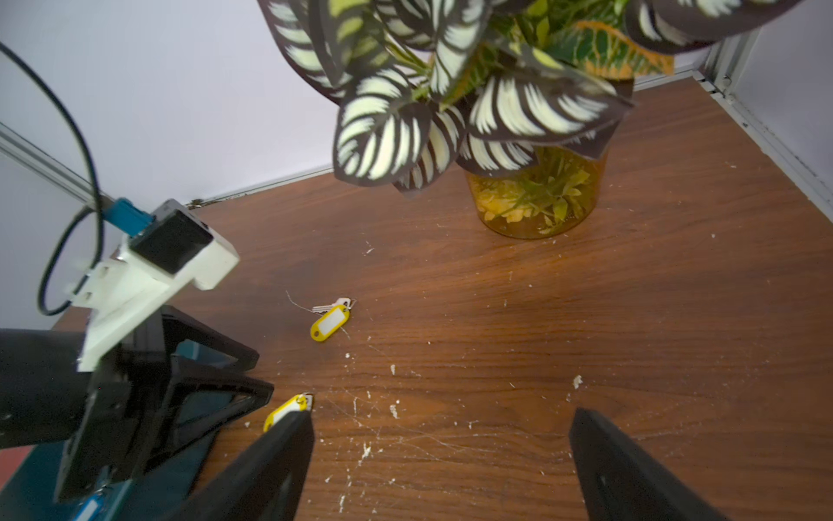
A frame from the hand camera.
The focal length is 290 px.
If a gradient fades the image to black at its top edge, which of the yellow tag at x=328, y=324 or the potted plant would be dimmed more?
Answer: the potted plant
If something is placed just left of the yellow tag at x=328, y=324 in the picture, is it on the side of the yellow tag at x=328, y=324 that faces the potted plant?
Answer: no
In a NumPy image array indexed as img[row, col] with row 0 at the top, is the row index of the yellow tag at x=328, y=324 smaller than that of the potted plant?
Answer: no
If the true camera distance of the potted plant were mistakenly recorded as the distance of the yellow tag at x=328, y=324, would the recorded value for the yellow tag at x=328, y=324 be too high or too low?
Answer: too low
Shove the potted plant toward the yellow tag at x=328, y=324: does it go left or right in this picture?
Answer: left
